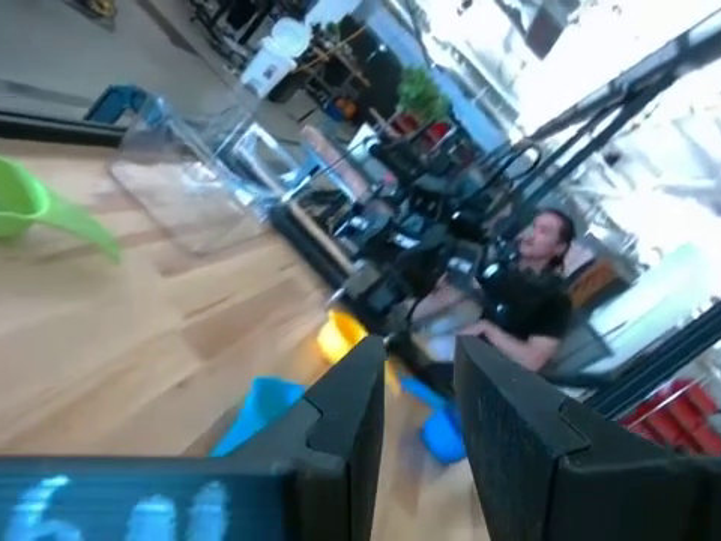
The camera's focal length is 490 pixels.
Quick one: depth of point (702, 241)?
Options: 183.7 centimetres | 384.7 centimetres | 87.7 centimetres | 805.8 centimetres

384.7 centimetres

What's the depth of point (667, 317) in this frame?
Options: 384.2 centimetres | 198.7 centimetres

384.2 centimetres

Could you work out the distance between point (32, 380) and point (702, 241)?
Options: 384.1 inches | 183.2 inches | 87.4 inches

183.2 inches

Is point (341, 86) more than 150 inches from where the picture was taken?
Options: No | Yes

Yes

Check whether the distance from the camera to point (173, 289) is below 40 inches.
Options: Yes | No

Yes

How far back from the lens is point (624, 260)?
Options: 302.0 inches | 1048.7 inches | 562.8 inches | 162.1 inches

162.1 inches

